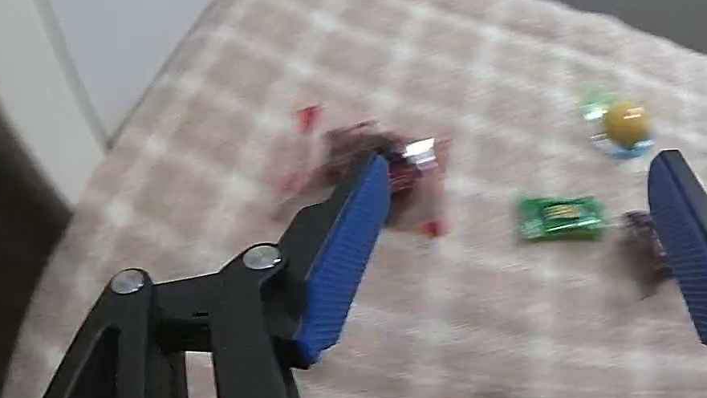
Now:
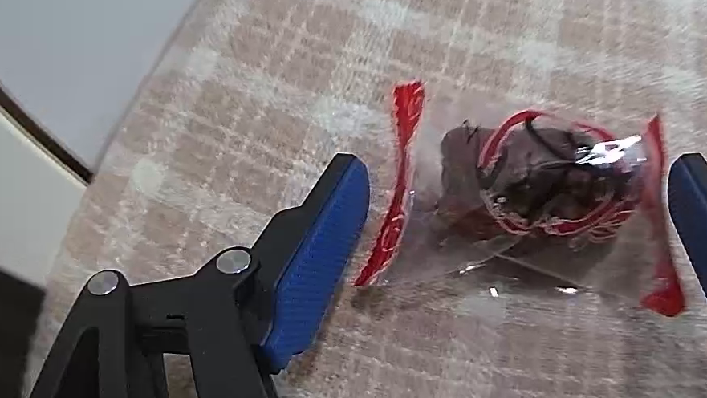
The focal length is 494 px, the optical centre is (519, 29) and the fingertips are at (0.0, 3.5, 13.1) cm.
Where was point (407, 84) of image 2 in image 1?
[311, 106]
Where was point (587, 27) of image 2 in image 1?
[421, 85]
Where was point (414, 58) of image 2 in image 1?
[316, 93]
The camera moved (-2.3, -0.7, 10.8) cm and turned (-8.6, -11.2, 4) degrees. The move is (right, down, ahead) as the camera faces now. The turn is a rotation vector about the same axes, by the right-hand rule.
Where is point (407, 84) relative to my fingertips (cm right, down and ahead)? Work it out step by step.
In image 1: (311, 106)
Lens distortion: too large to triangulate
Depth ~ 13.7 cm
Right of the camera = (x - centre x) * depth / focal length = (407 - 519) * 13.7 / 494 = -3.1 cm
Down from the camera = (y - centre y) * depth / focal length = (84 - 29) * 13.7 / 494 = 1.5 cm
Offset = (right, down, depth) - fingertips = (-3.1, 1.5, 13.7) - (0.0, 3.5, 13.1) = (-3.1, -2.0, 0.6) cm
Would the fingertips close on that exact spot? maybe
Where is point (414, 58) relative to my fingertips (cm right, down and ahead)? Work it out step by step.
In image 1: (316, 93)
Lens distortion: too large to triangulate
Depth ~ 14.3 cm
Right of the camera = (x - centre x) * depth / focal length = (414 - 519) * 14.3 / 494 = -3.0 cm
Down from the camera = (y - centre y) * depth / focal length = (58 - 29) * 14.3 / 494 = 0.8 cm
Offset = (right, down, depth) - fingertips = (-3.0, 0.8, 14.3) - (0.0, 3.5, 13.1) = (-3.0, -2.7, 1.2) cm
Would the fingertips close on that exact spot? no
